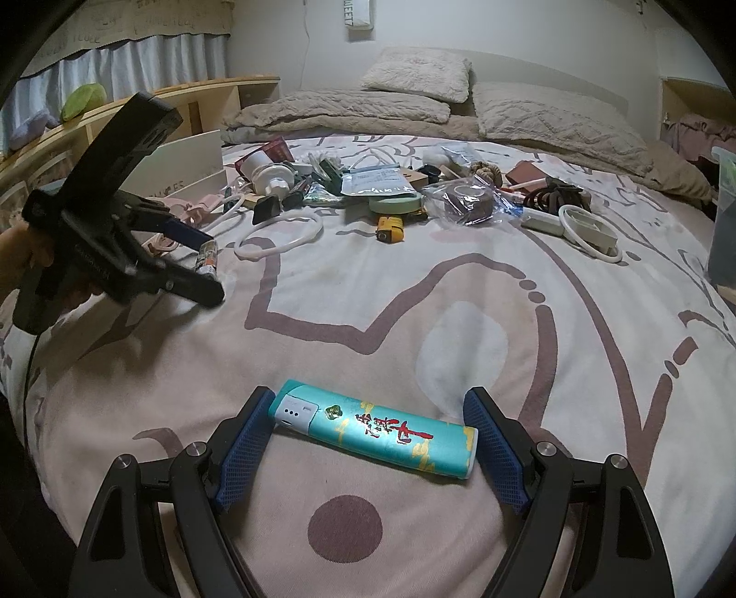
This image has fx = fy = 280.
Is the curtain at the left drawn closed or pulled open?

The curtain at the left is drawn closed.

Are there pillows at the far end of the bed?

Yes, there are.

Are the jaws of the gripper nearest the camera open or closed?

Open

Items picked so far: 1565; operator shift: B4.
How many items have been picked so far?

1565 items

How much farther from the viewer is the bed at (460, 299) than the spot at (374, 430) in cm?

Around 5.9 cm, I think.

